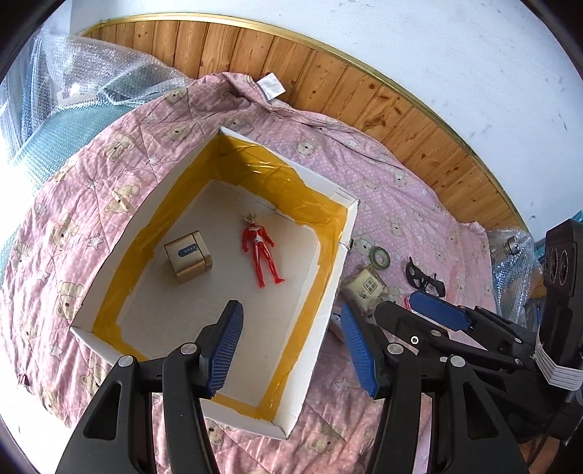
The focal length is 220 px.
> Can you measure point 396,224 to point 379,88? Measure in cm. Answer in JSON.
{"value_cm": 34.2}
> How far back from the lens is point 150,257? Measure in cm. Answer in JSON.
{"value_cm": 26.4}
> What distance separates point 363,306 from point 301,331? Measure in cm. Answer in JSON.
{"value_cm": 13.8}
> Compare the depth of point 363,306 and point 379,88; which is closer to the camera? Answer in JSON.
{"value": "point 363,306"}
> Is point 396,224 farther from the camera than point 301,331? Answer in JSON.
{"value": true}
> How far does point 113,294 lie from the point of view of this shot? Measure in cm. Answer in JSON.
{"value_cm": 19.6}
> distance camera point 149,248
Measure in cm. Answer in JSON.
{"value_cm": 25.1}
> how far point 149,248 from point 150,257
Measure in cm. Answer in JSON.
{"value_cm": 2.0}
